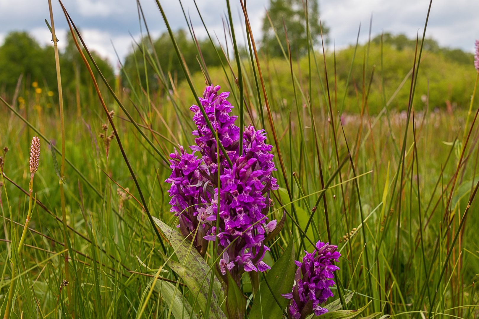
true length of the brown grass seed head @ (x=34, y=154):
3 cm
